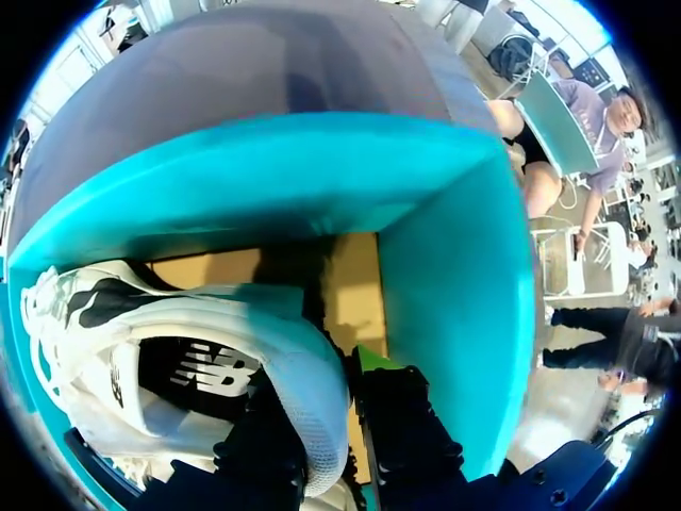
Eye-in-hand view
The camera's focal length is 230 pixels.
Looking through the camera, the surface at <162, 147> is about 4.2 cm away.
The surface at <376, 305> sits 18.4 cm from the camera.
Comparing how far the surface at <265, 241> and the surface at <297, 358> are from the camera, the farther is the surface at <265, 241>.
